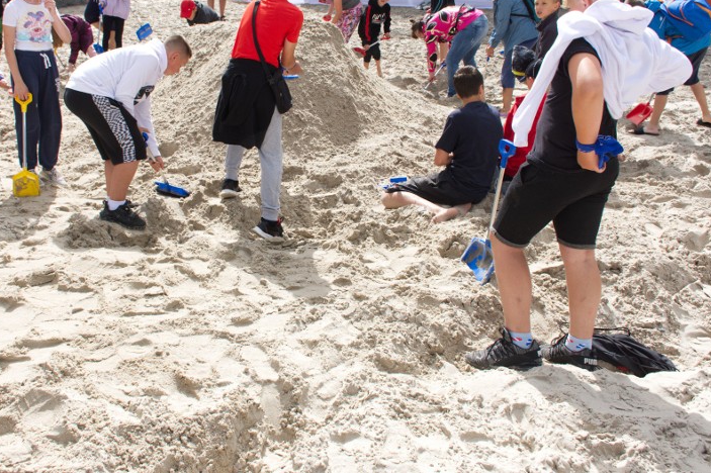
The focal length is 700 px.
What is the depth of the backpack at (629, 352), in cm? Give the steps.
Opposite edges: (594, 329), (676, 370)
True size ≈ 40.5 cm
Apparent size = √((676 − 594)² + (370 − 329)²) = 92 px
Depth = focal length × true size / apparent size = 700 × 40.5 / 92 = 308.2 cm
